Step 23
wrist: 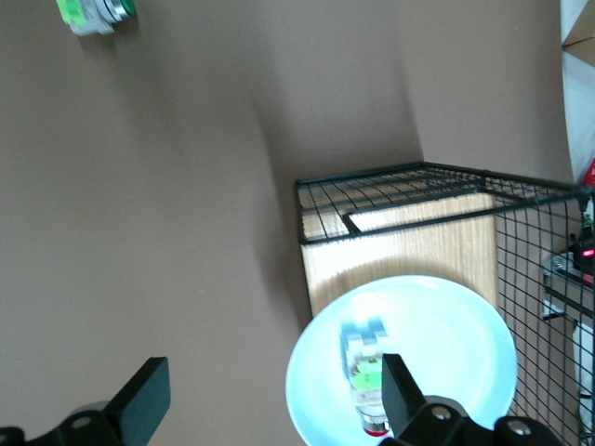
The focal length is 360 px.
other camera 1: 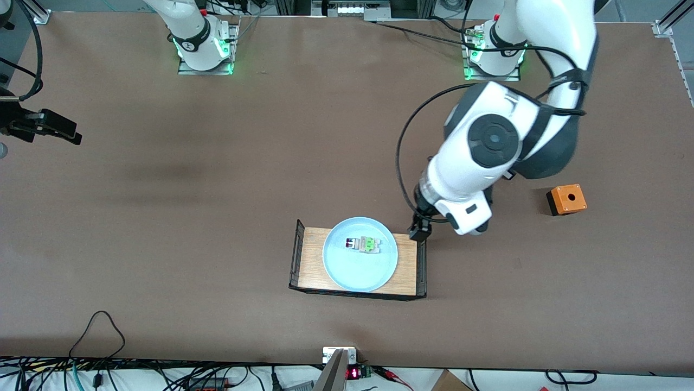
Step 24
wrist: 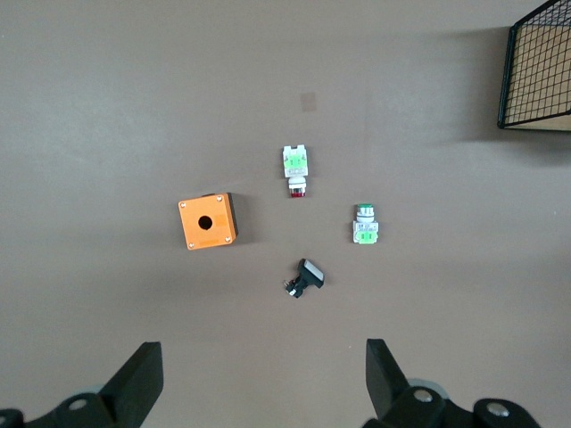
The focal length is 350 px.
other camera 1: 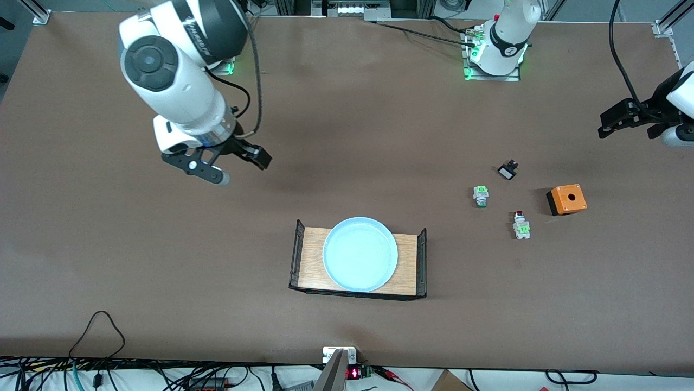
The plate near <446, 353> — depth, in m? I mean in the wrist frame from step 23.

0.30

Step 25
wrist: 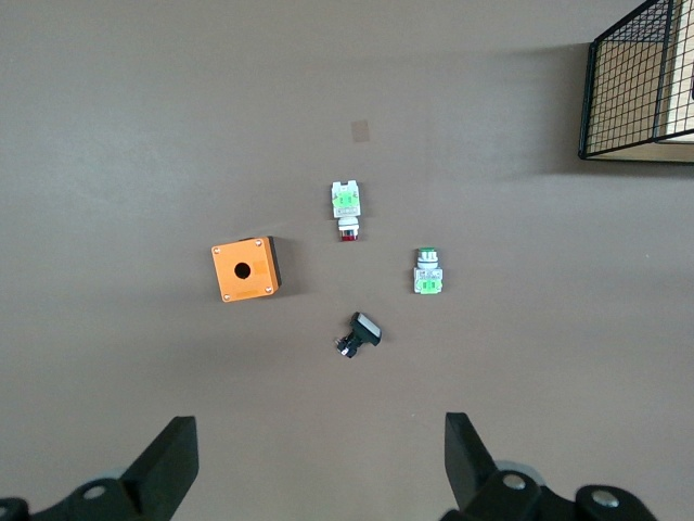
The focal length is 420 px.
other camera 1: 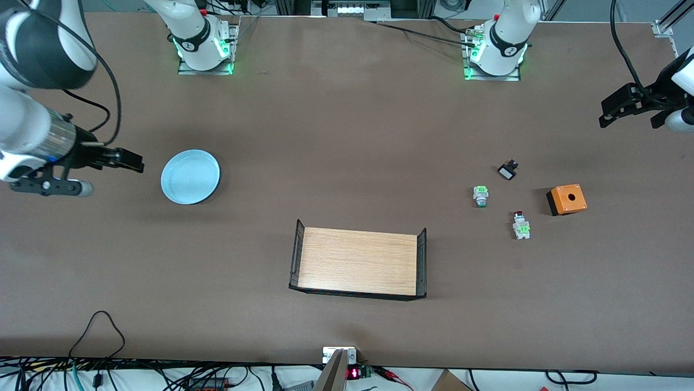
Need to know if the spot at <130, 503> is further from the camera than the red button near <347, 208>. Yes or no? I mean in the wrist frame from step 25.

no

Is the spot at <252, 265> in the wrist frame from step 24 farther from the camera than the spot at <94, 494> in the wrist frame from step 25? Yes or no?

yes

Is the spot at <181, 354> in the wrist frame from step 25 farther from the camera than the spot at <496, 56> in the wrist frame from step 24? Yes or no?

yes

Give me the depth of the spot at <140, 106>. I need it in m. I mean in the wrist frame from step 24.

0.56

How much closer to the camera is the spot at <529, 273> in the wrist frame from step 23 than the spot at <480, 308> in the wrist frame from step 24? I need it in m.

0.15

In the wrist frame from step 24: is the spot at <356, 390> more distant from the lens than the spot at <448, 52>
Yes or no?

yes

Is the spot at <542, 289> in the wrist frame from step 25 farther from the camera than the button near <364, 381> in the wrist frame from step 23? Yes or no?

yes

